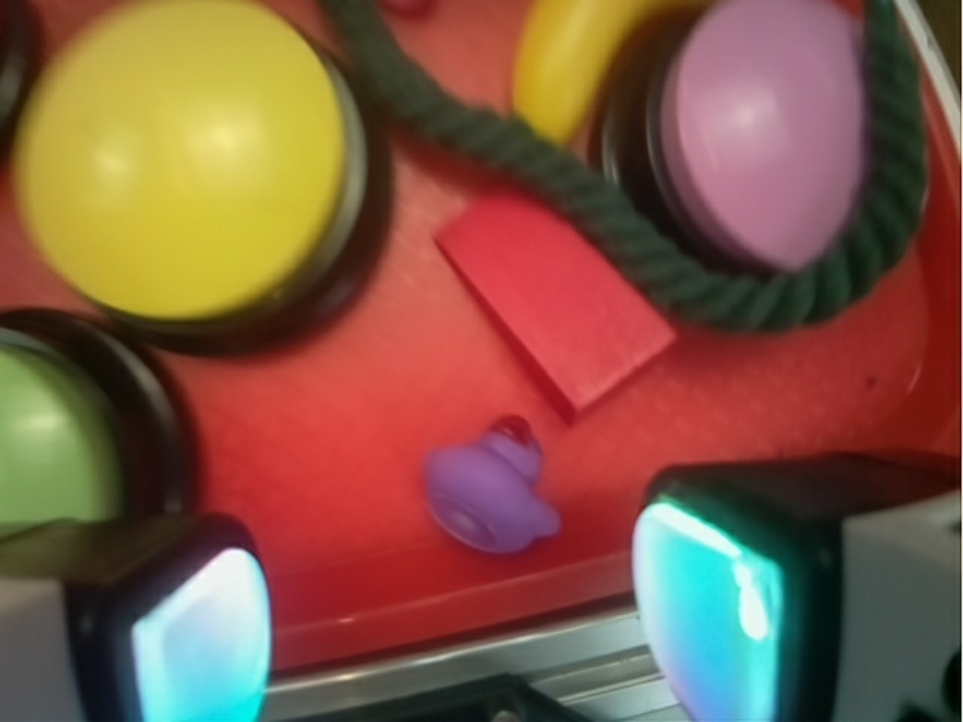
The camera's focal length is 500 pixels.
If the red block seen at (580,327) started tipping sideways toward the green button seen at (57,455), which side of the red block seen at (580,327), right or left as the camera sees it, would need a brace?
left
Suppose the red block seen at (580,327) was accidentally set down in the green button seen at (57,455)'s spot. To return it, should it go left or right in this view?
right
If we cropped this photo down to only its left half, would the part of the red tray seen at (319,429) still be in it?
yes
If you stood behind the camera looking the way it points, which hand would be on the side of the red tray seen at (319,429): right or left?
left
